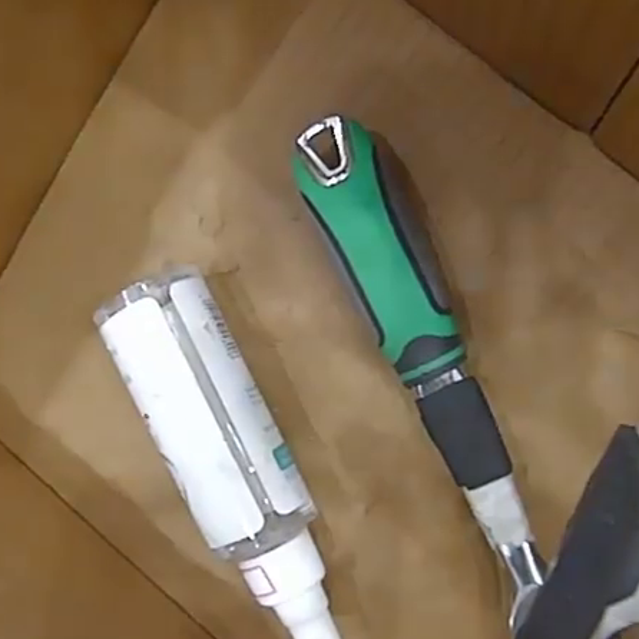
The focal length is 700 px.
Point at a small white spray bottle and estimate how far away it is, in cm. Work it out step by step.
Position in the image: (171, 346)
Edges: (183, 493), (284, 443)
Size in the image = √((284 - 183)² + (493 - 443)²) = 113 px
True size ≈ 3.7 cm
Distance = focal length × true size / size in the image = 700 × 3.7 / 113 = 22.9 cm
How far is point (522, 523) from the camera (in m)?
0.22
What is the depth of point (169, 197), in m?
0.25
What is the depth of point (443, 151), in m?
0.23
